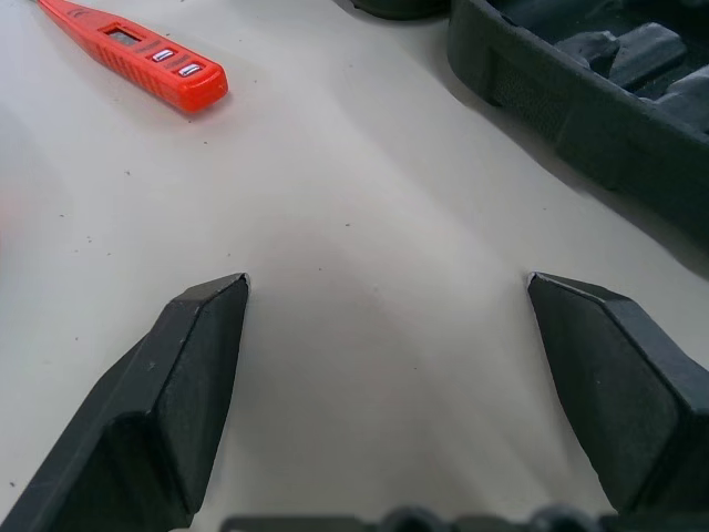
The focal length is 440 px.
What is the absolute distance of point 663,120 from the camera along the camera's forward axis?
88 millimetres

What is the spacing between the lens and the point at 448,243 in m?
0.110

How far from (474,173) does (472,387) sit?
6.1 cm

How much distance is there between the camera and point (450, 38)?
0.133 metres

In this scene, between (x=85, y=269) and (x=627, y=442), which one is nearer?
(x=627, y=442)

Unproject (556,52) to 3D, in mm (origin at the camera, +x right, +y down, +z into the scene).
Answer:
(47, -51, 102)

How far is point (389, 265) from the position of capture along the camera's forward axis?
0.355 ft

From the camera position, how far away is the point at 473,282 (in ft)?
0.341

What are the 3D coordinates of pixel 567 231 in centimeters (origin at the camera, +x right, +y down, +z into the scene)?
(5.4, -1.0, 11.1)

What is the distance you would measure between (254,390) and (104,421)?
3.8 cm

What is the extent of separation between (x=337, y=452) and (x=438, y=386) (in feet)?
0.081

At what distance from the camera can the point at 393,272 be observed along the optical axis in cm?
10.7

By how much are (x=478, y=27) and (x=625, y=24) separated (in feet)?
0.206

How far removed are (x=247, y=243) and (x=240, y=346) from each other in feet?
0.092

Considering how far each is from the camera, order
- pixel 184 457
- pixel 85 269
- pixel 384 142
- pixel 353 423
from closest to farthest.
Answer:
pixel 184 457, pixel 353 423, pixel 85 269, pixel 384 142

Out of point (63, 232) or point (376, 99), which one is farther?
point (376, 99)

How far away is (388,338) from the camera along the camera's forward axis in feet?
0.324

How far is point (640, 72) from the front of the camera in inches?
4.63

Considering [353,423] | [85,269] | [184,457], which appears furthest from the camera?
[85,269]

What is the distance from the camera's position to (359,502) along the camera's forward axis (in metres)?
0.081

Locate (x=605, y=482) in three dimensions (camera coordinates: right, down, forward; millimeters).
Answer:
(42, 36, 73)
